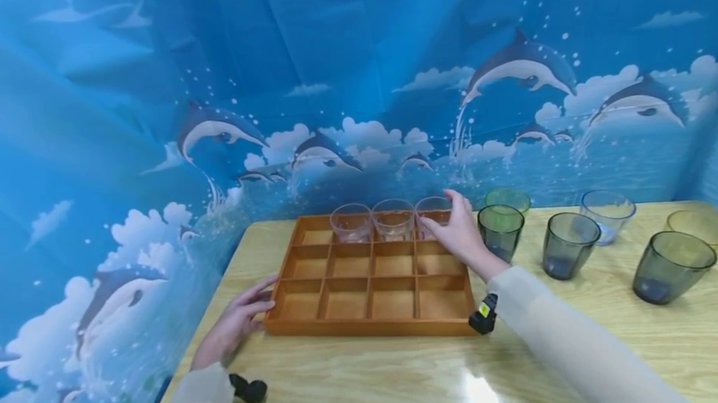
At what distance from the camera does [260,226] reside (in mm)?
842

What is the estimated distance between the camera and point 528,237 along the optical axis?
0.710 metres

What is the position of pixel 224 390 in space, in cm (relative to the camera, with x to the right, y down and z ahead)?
(-17.7, 27.6, 48.8)

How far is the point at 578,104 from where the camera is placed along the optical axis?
24.40 inches

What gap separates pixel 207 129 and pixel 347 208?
1.048 feet

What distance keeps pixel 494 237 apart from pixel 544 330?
0.232 m

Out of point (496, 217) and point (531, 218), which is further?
point (531, 218)

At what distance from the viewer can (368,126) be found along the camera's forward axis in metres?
0.653

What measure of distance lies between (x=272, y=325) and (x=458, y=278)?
327 mm

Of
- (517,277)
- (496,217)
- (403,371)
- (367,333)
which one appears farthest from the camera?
(496,217)

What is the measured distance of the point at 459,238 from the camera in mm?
520

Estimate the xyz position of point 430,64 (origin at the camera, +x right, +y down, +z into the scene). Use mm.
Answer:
(116, -247, 565)

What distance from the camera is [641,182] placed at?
0.701m

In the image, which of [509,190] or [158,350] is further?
[509,190]

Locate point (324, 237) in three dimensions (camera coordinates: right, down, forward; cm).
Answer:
(-7.8, 8.9, 81.2)

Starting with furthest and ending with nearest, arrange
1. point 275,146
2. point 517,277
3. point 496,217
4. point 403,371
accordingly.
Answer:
point 275,146 > point 496,217 > point 403,371 > point 517,277

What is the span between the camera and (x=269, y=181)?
0.797 m

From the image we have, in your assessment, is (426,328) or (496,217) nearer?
(426,328)

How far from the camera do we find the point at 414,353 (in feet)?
1.848

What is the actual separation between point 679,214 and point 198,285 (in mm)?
866

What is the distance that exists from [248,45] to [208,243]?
1.445 ft

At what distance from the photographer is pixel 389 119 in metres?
0.639

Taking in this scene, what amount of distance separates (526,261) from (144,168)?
0.672 meters
